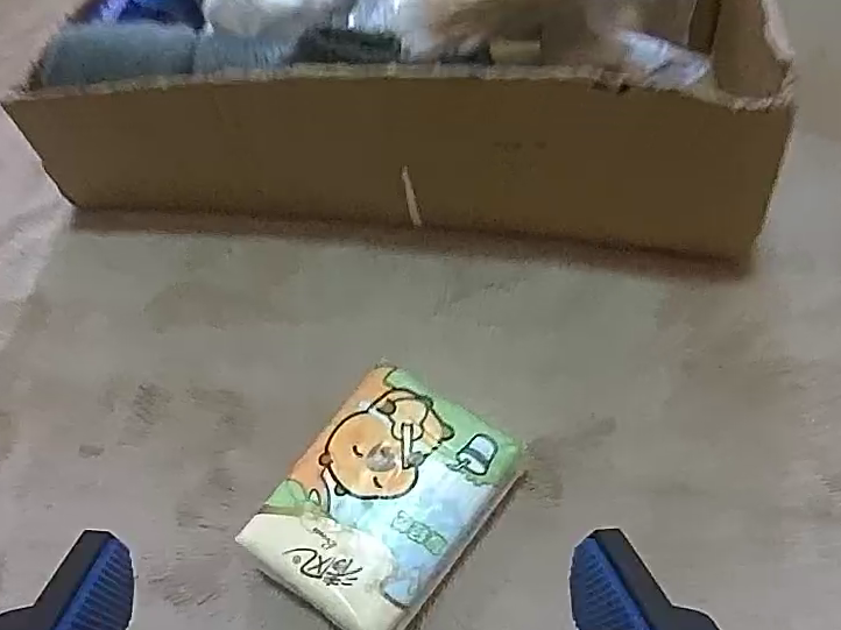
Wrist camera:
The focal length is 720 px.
The small tissue pack: how wide in mm? Format: JSON
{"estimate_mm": 63}
So which is further, the open cardboard box or the small tissue pack? Format: JSON
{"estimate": "open cardboard box"}
Tell me the distance between the open cardboard box near (x=422, y=142) and the small tissue pack near (x=383, y=502). Report lengths in mm. Format: JSON
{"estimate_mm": 101}
